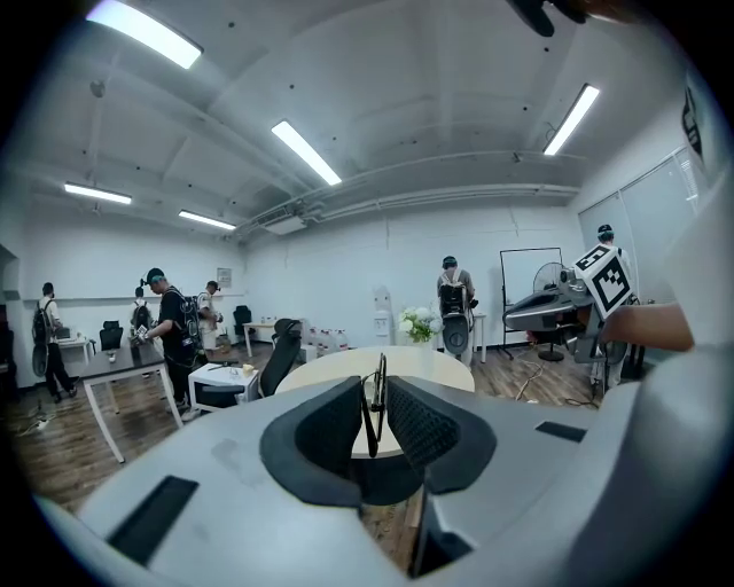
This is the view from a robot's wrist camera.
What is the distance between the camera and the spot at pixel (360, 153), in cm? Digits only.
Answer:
253.5
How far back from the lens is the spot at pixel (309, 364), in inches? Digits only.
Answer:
42.3
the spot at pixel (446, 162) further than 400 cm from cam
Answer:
No.
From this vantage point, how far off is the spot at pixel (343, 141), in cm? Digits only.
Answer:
223.6
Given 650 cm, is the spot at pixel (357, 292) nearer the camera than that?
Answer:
Yes.
